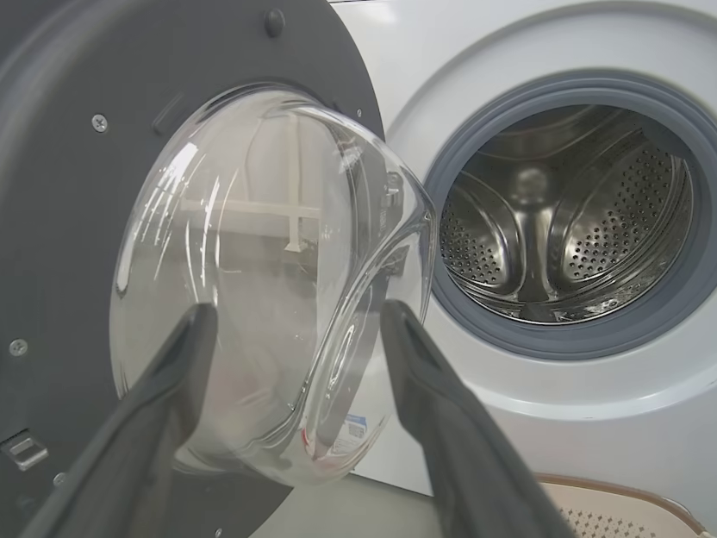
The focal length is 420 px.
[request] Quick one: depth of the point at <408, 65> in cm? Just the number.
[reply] 50.3
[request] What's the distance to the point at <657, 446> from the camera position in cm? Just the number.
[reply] 55.9
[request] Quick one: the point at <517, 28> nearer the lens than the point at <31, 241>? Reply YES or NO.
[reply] NO
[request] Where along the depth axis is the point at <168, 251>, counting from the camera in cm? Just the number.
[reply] 18.5
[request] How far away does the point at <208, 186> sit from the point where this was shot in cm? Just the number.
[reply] 19.4
